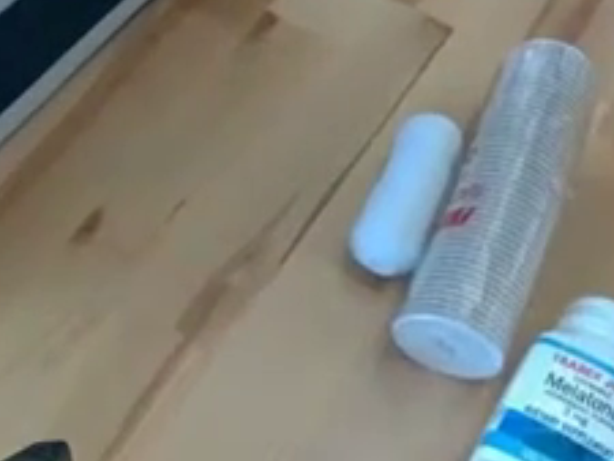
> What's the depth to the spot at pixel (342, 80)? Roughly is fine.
That's 18 inches.
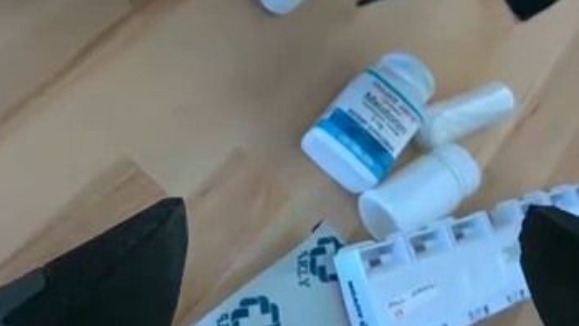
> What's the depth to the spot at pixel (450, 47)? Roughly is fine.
That's 16 inches.
